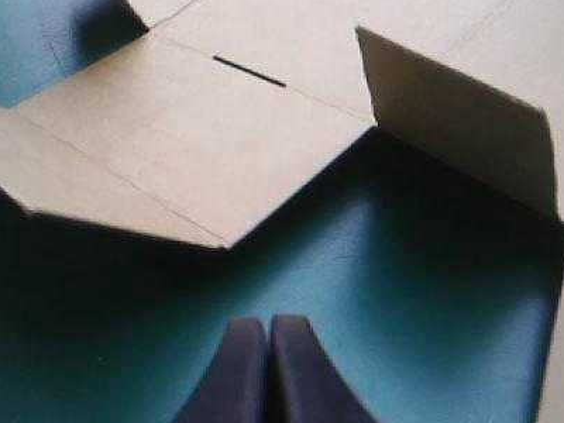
Compute the depth of the spot at pixel (45, 43) in camera coordinates.
=> The depth of the spot at pixel (45, 43) is 16.9 in.
Tell me how far into the scene the spot at pixel (119, 395) sits, measured from the camera.
=> The camera sees the spot at pixel (119, 395) at a depth of 10.7 in.
Report the depth value at the spot at pixel (241, 106).
=> By my estimate, the spot at pixel (241, 106) is 14.9 in from the camera.
From where this photo was taken, how far away is the spot at pixel (175, 129)?
=> In this image, the depth of the spot at pixel (175, 129) is roughly 14.5 in.
What's the distance from my viewpoint to the spot at pixel (317, 117)?
=> In camera coordinates, the spot at pixel (317, 117) has a depth of 14.6 in.
The spot at pixel (420, 109) — depth?
=> The camera sees the spot at pixel (420, 109) at a depth of 12.1 in.
What's the distance from my viewpoint to the spot at pixel (391, 102)?
=> The photo places the spot at pixel (391, 102) at a depth of 12.7 in.
